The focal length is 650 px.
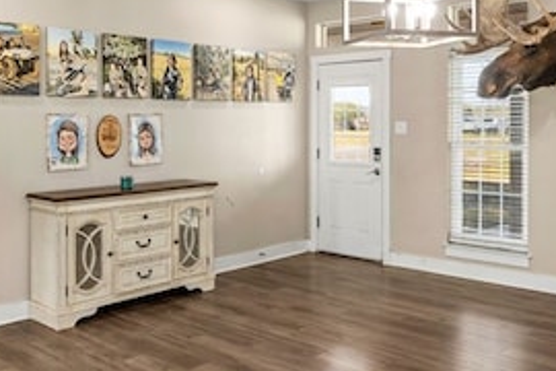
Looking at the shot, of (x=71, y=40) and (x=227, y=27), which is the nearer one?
(x=71, y=40)

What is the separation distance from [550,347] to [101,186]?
3.47m

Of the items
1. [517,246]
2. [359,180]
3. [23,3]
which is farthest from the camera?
[359,180]

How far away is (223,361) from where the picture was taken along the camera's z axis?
13.2 feet

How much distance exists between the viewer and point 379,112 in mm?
6546

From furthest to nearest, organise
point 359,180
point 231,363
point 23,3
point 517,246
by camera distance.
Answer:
1. point 359,180
2. point 517,246
3. point 23,3
4. point 231,363

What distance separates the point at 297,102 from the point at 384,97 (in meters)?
1.01

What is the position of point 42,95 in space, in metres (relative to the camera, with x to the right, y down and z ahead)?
(-1.77, -0.68, 4.87)

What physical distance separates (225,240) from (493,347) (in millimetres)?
2871

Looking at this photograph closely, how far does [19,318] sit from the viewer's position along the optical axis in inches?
192

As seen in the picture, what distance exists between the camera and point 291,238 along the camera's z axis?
7.06 metres

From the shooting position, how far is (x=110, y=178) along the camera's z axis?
212 inches

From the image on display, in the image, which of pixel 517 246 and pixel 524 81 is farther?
pixel 517 246

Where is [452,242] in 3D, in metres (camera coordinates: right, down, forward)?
(1.62, 0.51, 6.11)

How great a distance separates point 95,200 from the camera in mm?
4780

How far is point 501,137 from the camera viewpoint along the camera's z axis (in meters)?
5.68

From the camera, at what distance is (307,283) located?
588cm

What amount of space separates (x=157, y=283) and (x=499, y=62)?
313cm

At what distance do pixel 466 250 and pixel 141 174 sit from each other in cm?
299

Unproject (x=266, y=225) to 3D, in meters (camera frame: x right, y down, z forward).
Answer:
(-0.11, 0.39, 6.77)

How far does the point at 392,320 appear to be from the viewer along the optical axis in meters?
4.79

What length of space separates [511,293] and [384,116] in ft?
6.82

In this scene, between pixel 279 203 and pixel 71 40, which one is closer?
pixel 71 40
